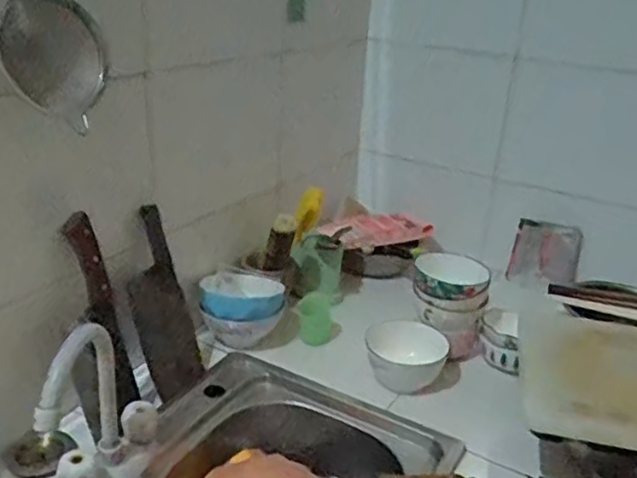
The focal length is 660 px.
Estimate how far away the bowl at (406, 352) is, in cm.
103.6
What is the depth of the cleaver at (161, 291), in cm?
97.1
